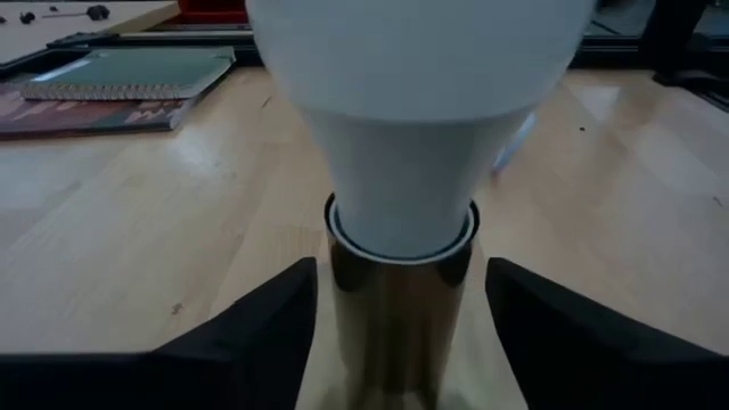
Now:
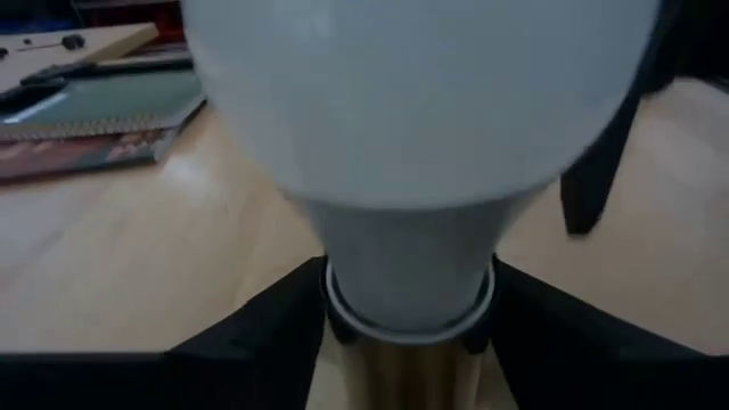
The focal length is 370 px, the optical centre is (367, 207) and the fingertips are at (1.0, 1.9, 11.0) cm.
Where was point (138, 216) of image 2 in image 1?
[150, 178]
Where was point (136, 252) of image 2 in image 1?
[146, 208]
